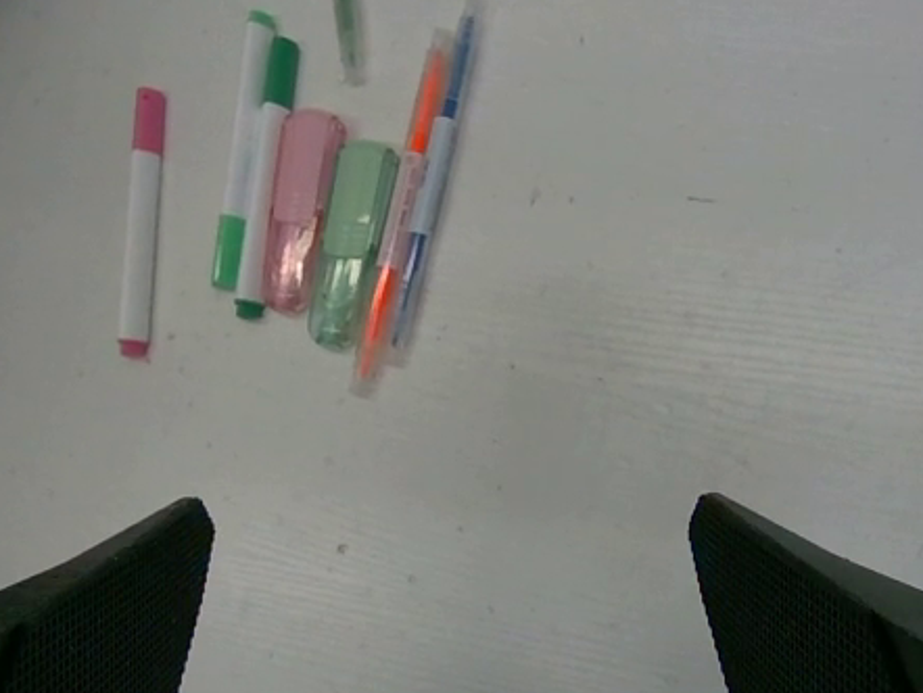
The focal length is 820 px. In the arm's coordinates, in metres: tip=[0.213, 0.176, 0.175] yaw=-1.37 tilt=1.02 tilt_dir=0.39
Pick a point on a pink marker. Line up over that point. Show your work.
Pink marker: at (151, 103)
Spot straight below the gripper: (585, 497)
Error right in the picture: about -0.189 m
Error up in the picture: about 0.177 m
Picture right, in the arm's axes = (cos(yaw), sin(yaw)) = (cos(-1.37), sin(-1.37)) = (0.199, -0.980)
Picture up, in the arm's axes = (-sin(yaw), cos(yaw)) = (0.980, 0.199)
Move = error right * picture right + error up * picture up = -0.189 * (0.199, -0.980) + 0.177 * (0.980, 0.199) = (0.136, 0.220) m
New position = tip + move = (0.213, 0.176) + (0.136, 0.220) = (0.349, 0.396) m
Length of the move = sqrt(0.136^2 + 0.220^2) = 0.259 m
Lined up to begin with (within 0.02 m)? 0.259 >= 0.02, so no
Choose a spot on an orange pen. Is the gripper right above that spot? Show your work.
Orange pen: at (429, 103)
Spot straight below the gripper: (585, 497)
Error right in the picture: about -0.058 m
Error up in the picture: about 0.160 m
Picture right, in the arm's axes = (cos(yaw), sin(yaw)) = (cos(-1.37), sin(-1.37)) = (0.199, -0.980)
Picture up, in the arm's axes = (-sin(yaw), cos(yaw)) = (0.980, 0.199)
Move = error right * picture right + error up * picture up = -0.058 * (0.199, -0.980) + 0.160 * (0.980, 0.199) = (0.145, 0.089) m
New position = tip + move = (0.213, 0.176) + (0.145, 0.089) = (0.358, 0.265) m
Length of the move = sqrt(0.145^2 + 0.089^2) = 0.170 m
Lined up (within 0.02 m)? 0.170 >= 0.02, so no
